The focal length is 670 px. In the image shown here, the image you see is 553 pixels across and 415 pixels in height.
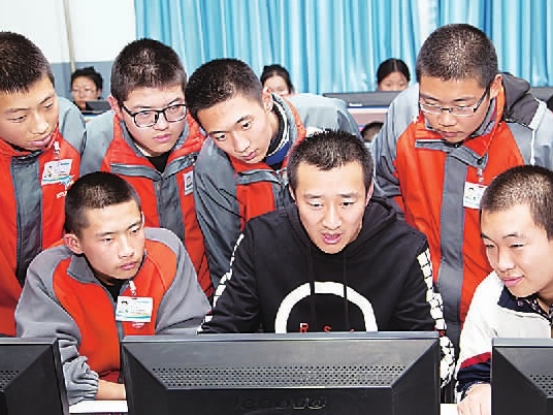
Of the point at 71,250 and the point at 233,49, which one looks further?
the point at 233,49

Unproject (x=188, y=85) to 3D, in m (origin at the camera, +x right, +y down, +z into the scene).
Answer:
(-0.25, -0.34, 1.90)

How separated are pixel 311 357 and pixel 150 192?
1209 mm

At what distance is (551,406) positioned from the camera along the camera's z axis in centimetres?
98

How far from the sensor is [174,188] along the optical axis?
2.12m

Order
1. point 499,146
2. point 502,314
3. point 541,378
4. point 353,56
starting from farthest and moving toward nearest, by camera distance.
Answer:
point 353,56, point 499,146, point 502,314, point 541,378

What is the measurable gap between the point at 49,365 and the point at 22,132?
38.6 inches

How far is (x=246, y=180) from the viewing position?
200cm

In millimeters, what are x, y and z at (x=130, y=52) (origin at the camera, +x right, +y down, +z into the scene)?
(-433, -461, 2019)

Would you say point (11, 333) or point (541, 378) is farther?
point (11, 333)

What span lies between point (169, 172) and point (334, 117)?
56cm

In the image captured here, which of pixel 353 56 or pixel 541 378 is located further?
pixel 353 56

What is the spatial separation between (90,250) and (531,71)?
4.29 metres

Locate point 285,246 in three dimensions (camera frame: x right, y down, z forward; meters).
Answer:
(0.02, 0.10, 1.74)

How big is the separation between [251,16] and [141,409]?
15.4 feet

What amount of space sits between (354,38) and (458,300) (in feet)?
12.1

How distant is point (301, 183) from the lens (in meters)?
1.64

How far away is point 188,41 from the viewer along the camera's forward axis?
550 cm

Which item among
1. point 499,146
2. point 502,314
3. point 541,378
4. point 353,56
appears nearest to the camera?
point 541,378

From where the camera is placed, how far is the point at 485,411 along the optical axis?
132 cm

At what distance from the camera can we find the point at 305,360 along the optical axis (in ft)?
3.32

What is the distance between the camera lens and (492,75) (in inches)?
70.3

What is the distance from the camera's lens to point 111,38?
5745mm
